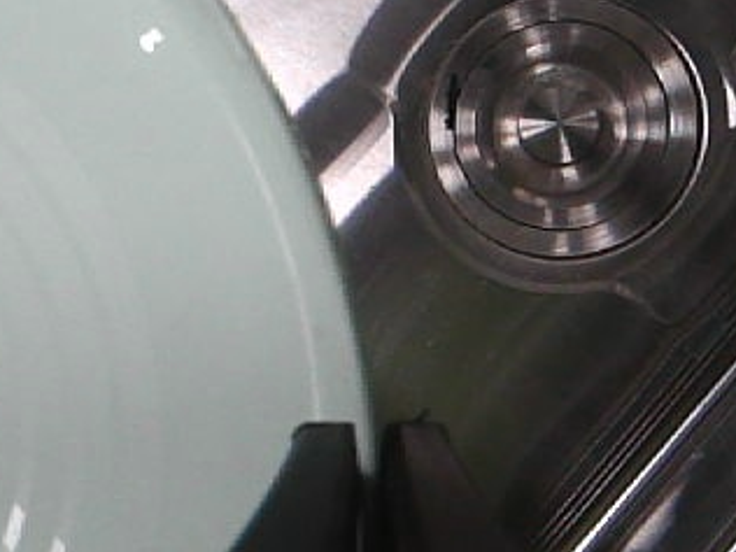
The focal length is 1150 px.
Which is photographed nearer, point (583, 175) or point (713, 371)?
point (713, 371)

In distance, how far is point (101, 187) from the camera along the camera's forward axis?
15.4cm

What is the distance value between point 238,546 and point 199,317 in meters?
0.063

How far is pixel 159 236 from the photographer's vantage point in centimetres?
15.2

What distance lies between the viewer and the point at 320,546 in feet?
0.298

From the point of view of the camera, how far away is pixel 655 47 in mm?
447

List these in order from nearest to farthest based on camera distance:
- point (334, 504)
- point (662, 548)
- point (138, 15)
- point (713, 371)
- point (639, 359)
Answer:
point (334, 504), point (138, 15), point (713, 371), point (662, 548), point (639, 359)

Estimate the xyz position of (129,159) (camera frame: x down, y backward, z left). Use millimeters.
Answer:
(-16, -152, 32)

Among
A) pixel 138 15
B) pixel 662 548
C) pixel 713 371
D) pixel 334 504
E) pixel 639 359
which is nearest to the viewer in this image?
pixel 334 504

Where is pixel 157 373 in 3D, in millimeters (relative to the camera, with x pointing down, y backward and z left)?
(13, -154, 28)

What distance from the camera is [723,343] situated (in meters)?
0.306

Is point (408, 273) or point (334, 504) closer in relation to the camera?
point (334, 504)

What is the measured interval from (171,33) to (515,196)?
12.58 inches

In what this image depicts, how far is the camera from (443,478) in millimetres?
103

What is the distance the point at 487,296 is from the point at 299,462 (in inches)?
13.87

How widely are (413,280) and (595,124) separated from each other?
0.311ft

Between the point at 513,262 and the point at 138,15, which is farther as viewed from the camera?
the point at 513,262

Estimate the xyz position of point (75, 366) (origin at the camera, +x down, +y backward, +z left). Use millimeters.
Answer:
(12, -158, 40)

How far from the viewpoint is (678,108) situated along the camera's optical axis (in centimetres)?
44.4

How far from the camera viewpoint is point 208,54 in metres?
0.146

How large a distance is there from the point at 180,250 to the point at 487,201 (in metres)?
0.316

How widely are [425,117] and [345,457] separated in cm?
37.0

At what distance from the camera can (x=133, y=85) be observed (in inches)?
5.92
